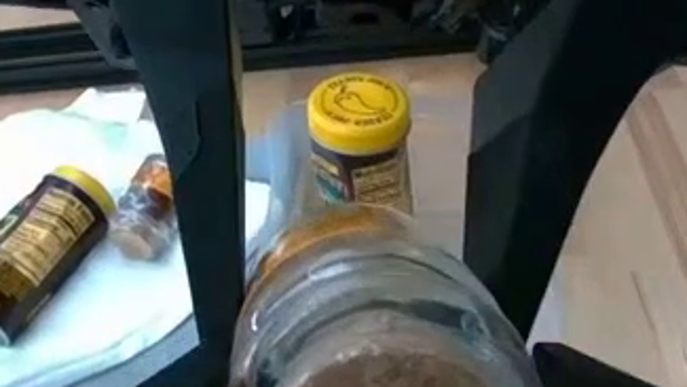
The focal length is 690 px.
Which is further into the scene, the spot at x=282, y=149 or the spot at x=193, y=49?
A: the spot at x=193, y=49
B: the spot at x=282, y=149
B: the spot at x=282, y=149
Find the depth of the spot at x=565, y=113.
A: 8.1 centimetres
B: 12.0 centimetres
B: 12.0 centimetres
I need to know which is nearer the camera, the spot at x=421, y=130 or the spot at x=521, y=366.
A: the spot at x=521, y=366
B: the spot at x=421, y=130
A: the spot at x=521, y=366
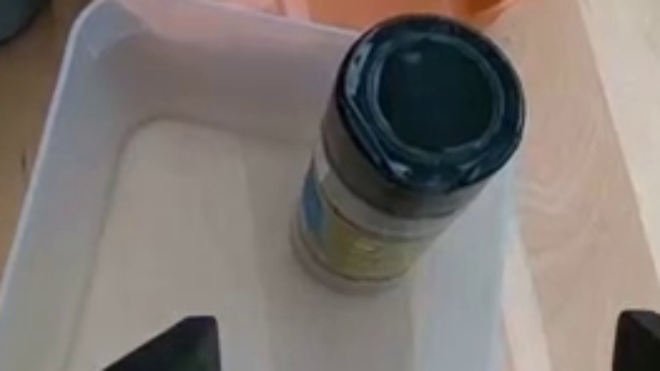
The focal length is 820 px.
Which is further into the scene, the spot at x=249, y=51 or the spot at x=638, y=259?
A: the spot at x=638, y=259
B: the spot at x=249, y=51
A: the spot at x=638, y=259
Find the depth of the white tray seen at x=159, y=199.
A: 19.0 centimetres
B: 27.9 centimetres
B: 27.9 centimetres
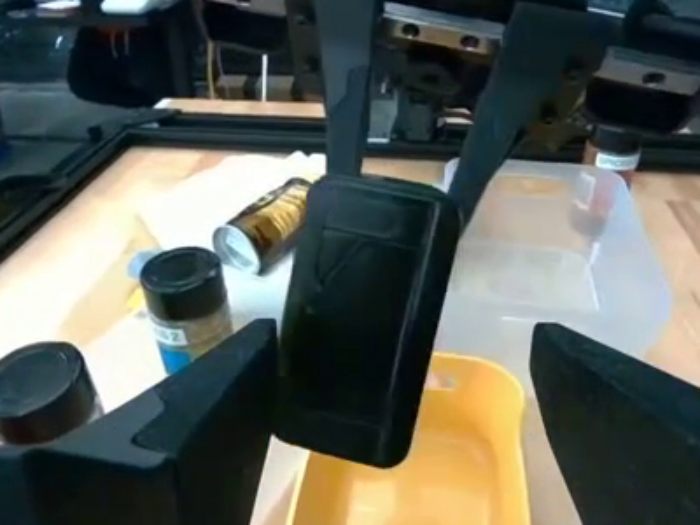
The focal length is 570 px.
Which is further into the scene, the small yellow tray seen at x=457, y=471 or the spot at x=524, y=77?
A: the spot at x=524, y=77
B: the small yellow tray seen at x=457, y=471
B: the small yellow tray seen at x=457, y=471
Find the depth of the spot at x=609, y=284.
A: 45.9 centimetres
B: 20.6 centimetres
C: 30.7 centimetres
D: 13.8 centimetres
A: 45.9 centimetres
